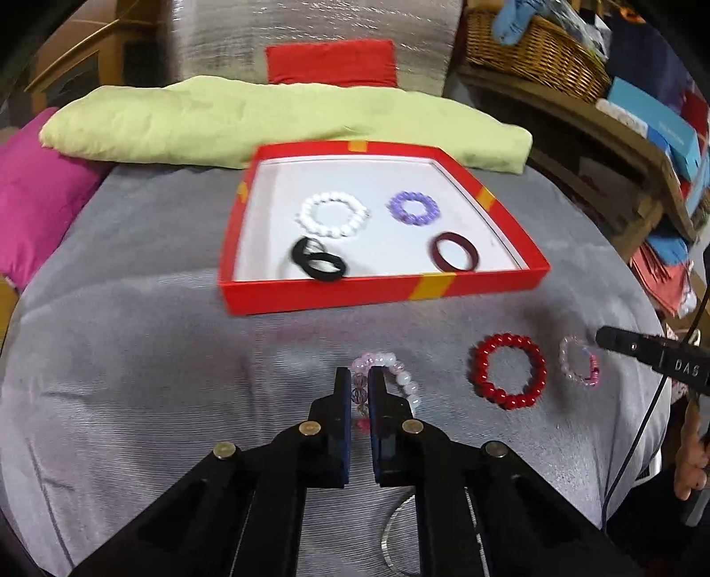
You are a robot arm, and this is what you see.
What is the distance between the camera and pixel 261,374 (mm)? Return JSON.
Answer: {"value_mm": 148}
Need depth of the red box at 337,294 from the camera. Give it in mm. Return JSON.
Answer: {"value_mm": 169}
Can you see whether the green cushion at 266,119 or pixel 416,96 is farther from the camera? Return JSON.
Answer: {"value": "pixel 416,96"}
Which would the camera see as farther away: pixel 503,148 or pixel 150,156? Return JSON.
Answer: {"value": "pixel 503,148"}
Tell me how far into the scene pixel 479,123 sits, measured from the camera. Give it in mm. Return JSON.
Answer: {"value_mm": 380}
